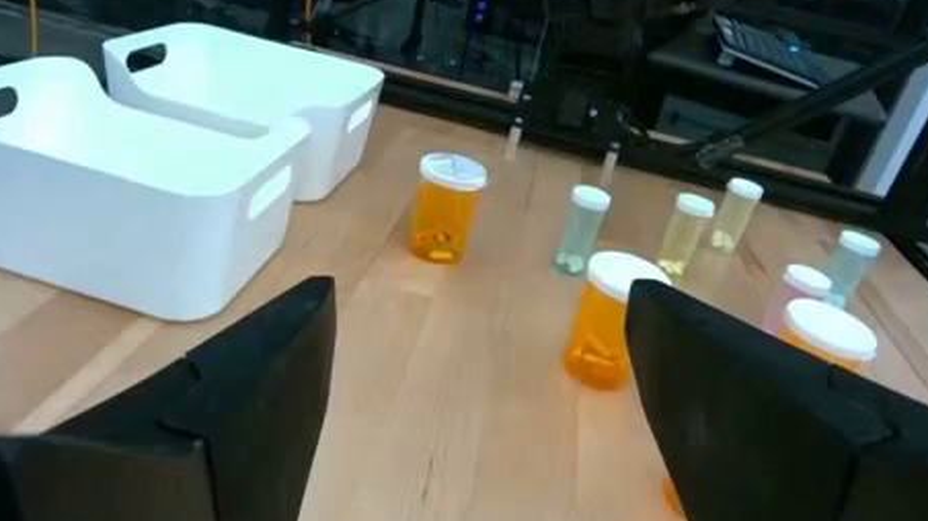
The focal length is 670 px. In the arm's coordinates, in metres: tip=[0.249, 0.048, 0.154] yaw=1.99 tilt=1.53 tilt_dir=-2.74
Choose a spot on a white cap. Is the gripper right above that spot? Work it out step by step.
White cap: at (450, 171)
Going straight down, the gripper lands: below the image
Error right in the image ≈ 0.029 m
Error up in the image ≈ 0.326 m
Image right, in the arm's axes = (cos(yaw), sin(yaw)) = (cos(1.99), sin(1.99)) = (-0.407, 0.913)
Image up, in the arm's axes = (-sin(yaw), cos(yaw)) = (-0.913, -0.407)
Move = error right × image right + error up × image up = 0.029 × (-0.407, 0.913) + 0.326 × (-0.913, -0.407) = (-0.309, -0.106) m
New position = tip + move = (0.249, 0.048) + (-0.309, -0.106) = (-0.060, -0.058) m
Length of the move = √((-0.309)² + (-0.106)²) = 0.327 m
Lined up (within 0.02 m)? 0.327 ≥ 0.02, so no
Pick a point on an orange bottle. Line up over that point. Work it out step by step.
Orange bottle: at (596, 362)
Going straight down, the gripper lands: below the image
Error right in the image ≈ 0.121 m
Error up in the image ≈ 0.213 m
Image right, in the arm's axes = (cos(yaw), sin(yaw)) = (cos(1.99), sin(1.99)) = (-0.407, 0.913)
Image up, in the arm's axes = (-sin(yaw), cos(yaw)) = (-0.913, -0.407)
Move = error right × image right + error up × image up = 0.121 × (-0.407, 0.913) + 0.213 × (-0.913, -0.407) = (-0.244, 0.024) m
New position = tip + move = (0.249, 0.048) + (-0.244, 0.024) = (0.005, 0.072) m
Length of the move = √((-0.244)² + 0.024²) = 0.245 m
Lined up before moving (within 0.02 m)? 0.245 ≥ 0.02, so no
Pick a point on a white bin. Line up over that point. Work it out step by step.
White bin: at (118, 202)
Going straight down, the gripper lands: below the image
Error right in the image ≈ -0.141 m
Error up in the image ≈ 0.205 m
Image right, in the arm's axes = (cos(yaw), sin(yaw)) = (cos(1.99), sin(1.99)) = (-0.407, 0.913)
Image up, in the arm's axes = (-sin(yaw), cos(yaw)) = (-0.913, -0.407)
Move = error right × image right + error up × image up = -0.141 × (-0.407, 0.913) + 0.205 × (-0.913, -0.407) = (-0.130, -0.212) m
New position = tip + move = (0.249, 0.048) + (-0.130, -0.212) = (0.119, -0.164) m
Length of the move = √((-0.130)² + (-0.212)²) = 0.249 m
Lined up before moving (within 0.02 m)? 0.249 ≥ 0.02, so no
